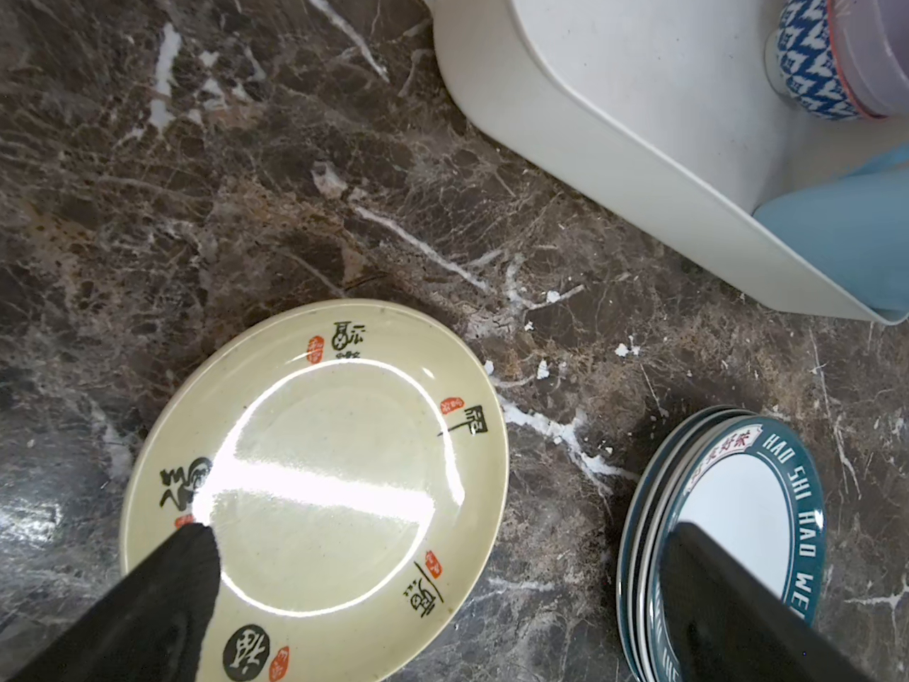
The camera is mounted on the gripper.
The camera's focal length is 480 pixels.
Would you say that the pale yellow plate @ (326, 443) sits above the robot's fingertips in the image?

Yes.

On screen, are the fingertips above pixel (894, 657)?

Yes.

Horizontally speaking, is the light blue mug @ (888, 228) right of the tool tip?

Yes.

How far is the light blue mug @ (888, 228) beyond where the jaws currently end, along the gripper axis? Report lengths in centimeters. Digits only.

19.1

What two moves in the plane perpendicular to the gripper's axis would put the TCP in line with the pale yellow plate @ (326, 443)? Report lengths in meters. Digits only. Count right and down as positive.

-0.044, 0.058

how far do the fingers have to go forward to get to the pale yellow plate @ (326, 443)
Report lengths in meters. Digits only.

0.090

